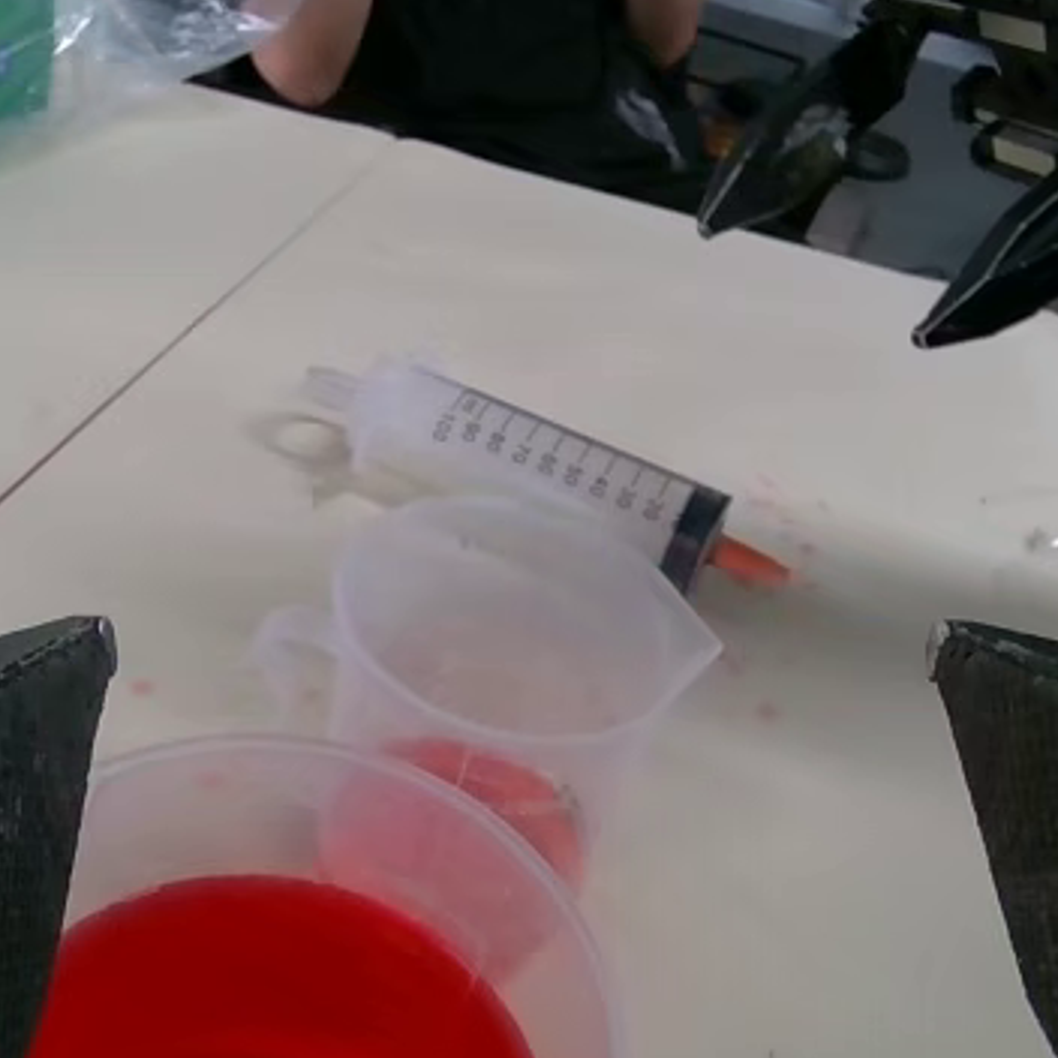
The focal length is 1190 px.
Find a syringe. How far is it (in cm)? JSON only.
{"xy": [419, 425], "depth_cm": 38.8}
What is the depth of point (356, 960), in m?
0.19
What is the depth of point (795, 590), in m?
0.40
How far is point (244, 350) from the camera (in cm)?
45.9
